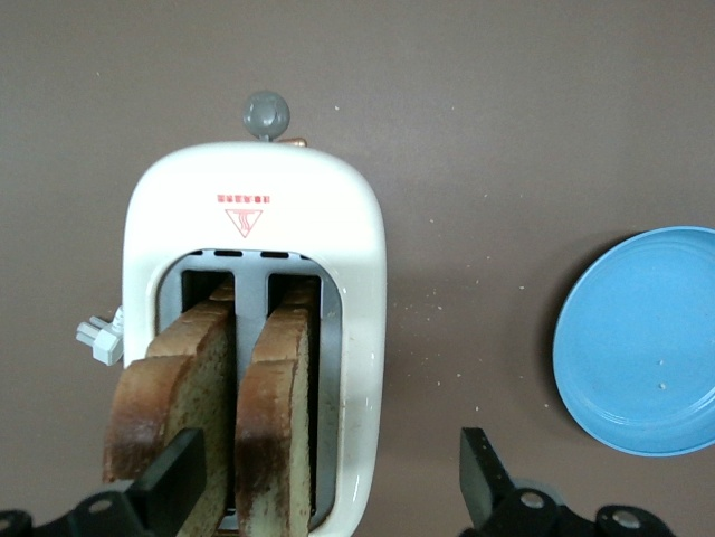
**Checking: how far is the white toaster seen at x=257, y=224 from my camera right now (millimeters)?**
201

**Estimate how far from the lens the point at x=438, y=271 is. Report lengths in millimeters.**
369

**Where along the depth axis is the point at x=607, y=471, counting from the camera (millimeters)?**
398

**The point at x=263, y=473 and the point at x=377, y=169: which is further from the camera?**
point at x=377, y=169

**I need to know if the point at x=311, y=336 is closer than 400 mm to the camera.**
yes

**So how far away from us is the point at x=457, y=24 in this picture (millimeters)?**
342

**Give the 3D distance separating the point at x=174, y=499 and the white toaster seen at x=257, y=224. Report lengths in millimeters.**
116

